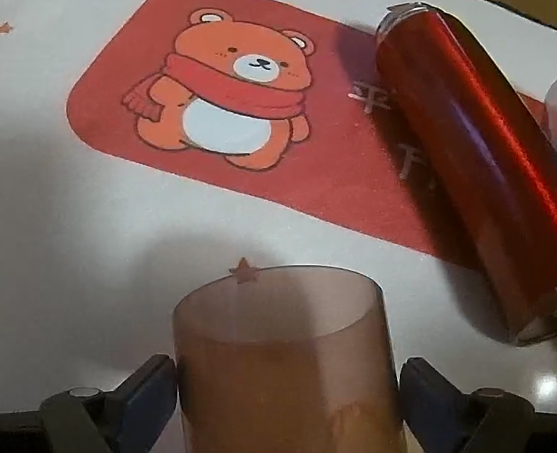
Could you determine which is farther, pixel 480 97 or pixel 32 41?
pixel 32 41

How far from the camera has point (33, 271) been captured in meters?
0.197

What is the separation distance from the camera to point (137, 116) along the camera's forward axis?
258mm

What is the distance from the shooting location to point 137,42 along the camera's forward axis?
293 mm

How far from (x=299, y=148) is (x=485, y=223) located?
98 mm

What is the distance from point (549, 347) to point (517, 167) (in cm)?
8.6

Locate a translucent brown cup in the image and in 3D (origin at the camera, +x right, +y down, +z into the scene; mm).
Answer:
(289,387), at (2, 35, 115)

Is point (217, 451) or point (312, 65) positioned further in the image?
point (312, 65)

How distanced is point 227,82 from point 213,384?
20.3 centimetres

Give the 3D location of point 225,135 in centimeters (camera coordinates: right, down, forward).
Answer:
(-2.6, -4.4, 26.2)

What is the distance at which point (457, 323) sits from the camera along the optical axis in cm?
22.6

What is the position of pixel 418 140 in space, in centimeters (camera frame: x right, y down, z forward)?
(7.7, -4.8, 29.2)

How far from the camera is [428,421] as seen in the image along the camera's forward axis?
0.113 m

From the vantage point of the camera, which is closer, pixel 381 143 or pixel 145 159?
pixel 145 159

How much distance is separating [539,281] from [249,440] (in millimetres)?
142

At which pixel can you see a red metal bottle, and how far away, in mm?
[498, 173], 223 mm

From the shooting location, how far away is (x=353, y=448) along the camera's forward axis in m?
0.111

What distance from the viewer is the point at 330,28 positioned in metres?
0.343

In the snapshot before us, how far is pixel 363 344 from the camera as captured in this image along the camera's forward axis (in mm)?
124
